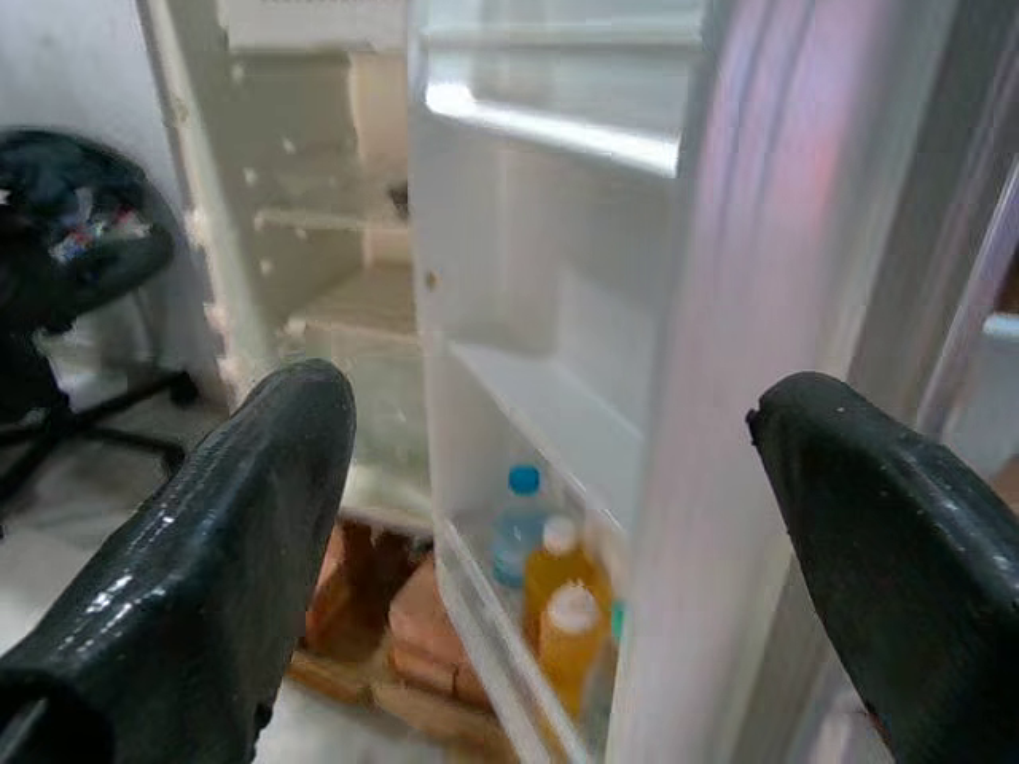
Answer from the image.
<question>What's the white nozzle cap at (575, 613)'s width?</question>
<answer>Looks like 37 mm.</answer>
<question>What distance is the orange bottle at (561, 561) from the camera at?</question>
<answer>The depth is 540 mm.</answer>
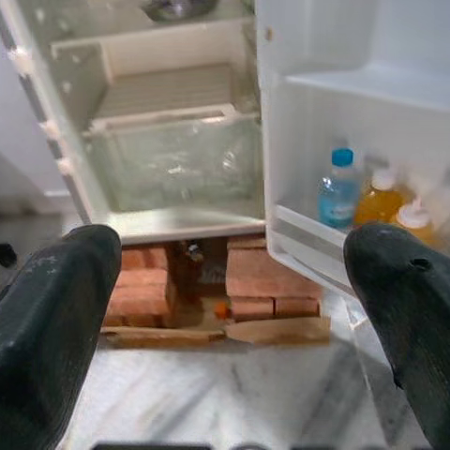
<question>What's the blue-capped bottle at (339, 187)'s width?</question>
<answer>Looks like 56 mm.</answer>
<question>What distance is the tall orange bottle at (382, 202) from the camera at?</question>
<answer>The depth is 531 mm.</answer>
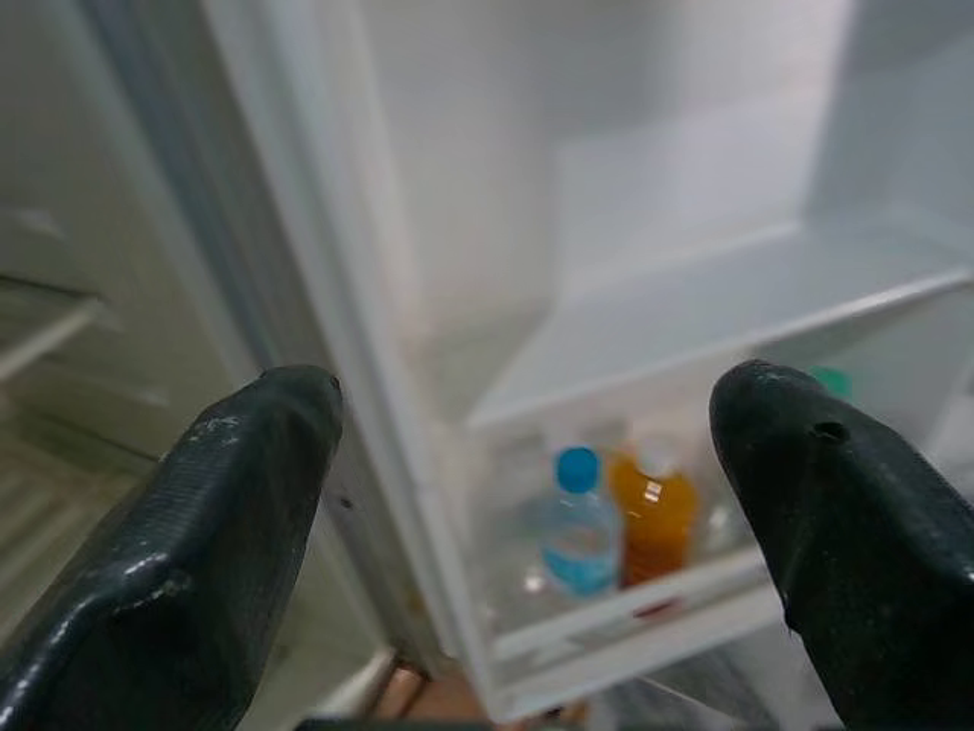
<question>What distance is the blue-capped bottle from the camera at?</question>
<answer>The depth is 431 mm.</answer>
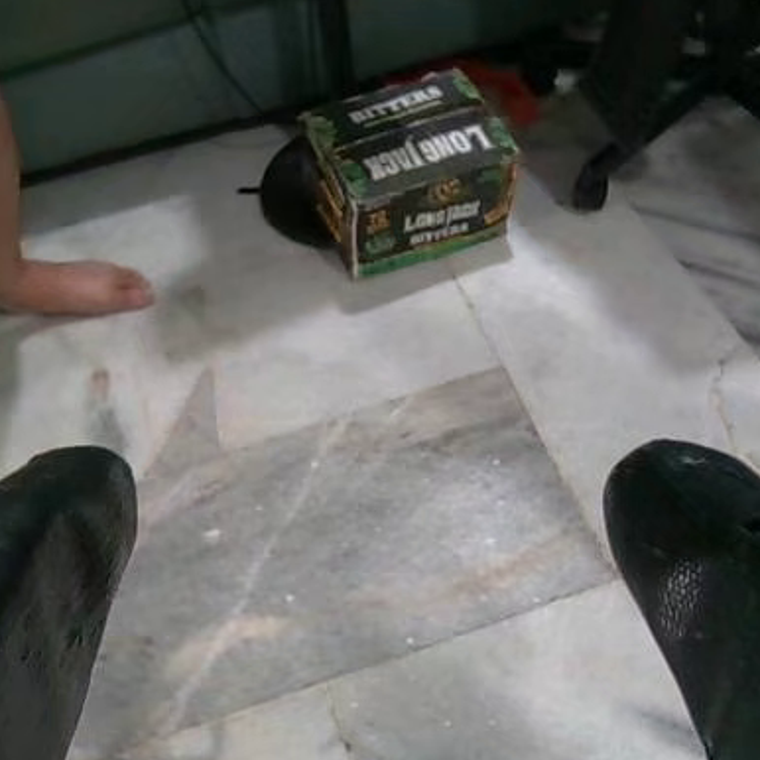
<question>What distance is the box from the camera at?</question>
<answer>The depth is 989 mm.</answer>
